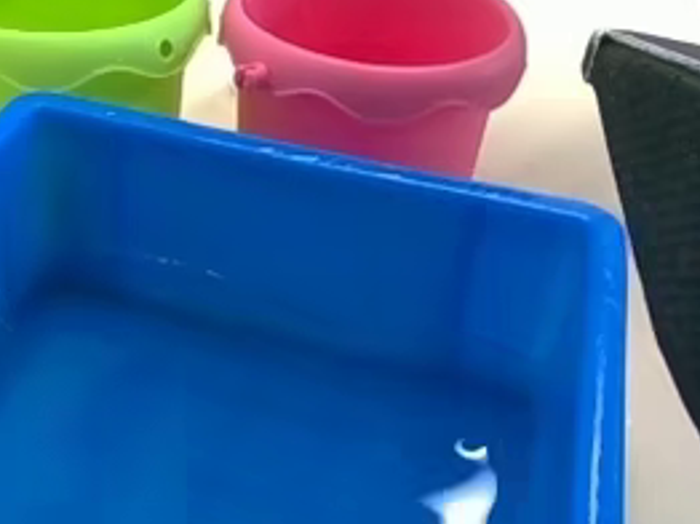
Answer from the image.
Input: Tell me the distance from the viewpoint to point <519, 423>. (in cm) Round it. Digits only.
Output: 34
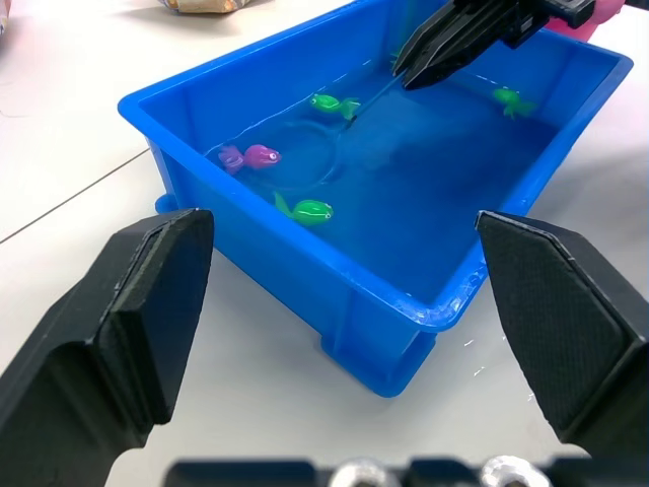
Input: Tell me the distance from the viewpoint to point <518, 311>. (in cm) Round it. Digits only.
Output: 8
